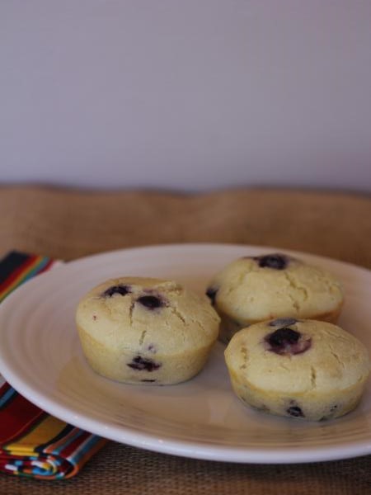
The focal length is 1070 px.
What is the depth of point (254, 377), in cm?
49.4
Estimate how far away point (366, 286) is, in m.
0.632
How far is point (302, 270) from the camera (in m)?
0.582
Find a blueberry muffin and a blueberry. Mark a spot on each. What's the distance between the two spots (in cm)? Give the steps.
Blueberry muffin: pixel (145, 330), depth ~ 51.7 cm
Blueberry: pixel (287, 341), depth ~ 50.4 cm
Gap in the image plane ~ 6.8 cm
Depth gap = 51.7 - 50.4 = 1.3 cm
Total distance = sqrt(gap in the image plane**2 + depth gap**2) = sqrt(6.8**2 + 1.3**2) = 6.9 cm
